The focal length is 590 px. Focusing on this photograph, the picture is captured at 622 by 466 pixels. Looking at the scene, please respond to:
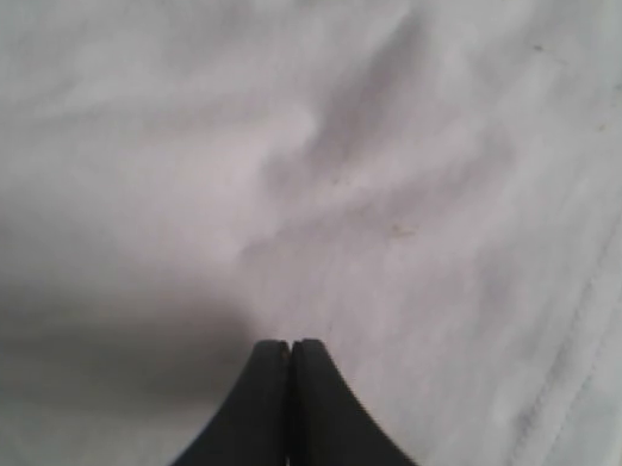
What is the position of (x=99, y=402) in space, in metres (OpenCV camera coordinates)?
(-0.051, 0.041, 0.142)

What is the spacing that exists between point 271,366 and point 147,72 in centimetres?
7.9

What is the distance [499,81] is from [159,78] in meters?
0.083

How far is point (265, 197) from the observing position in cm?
14.4

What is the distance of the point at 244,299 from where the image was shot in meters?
0.145

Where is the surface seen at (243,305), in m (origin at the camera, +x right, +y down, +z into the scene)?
(-0.017, 0.018, 0.145)

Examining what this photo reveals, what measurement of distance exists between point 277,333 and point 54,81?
3.22 inches

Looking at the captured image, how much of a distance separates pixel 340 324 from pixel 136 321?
0.165 feet

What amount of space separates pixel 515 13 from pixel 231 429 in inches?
4.70

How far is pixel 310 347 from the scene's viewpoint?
0.375 ft

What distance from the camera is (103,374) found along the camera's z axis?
0.142 metres

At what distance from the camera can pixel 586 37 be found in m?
0.147

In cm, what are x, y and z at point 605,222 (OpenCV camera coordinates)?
(7.3, -0.3, 15.0)

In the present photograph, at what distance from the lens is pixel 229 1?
14.2 centimetres

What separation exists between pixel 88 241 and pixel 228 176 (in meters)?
0.037

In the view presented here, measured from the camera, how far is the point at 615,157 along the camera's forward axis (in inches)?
5.97

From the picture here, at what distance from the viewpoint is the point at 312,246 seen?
148mm

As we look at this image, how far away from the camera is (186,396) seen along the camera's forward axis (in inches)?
5.65
